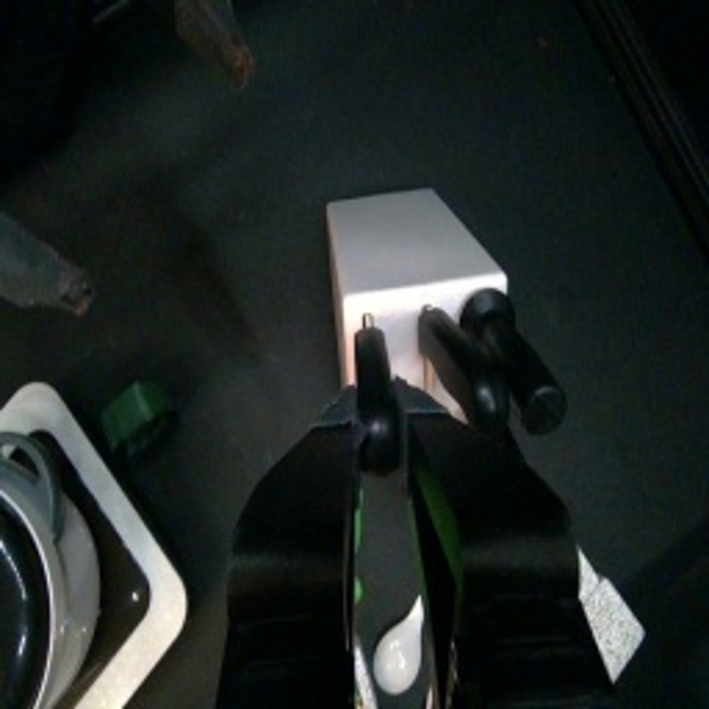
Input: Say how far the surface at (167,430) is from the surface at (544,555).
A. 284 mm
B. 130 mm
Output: A
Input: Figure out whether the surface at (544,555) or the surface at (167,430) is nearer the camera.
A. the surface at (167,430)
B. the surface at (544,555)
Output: B
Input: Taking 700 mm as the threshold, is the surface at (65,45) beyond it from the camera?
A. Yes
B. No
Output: B
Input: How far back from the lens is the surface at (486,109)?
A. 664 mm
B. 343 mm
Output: B
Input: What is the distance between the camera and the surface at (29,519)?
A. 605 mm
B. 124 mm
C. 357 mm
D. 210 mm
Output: D
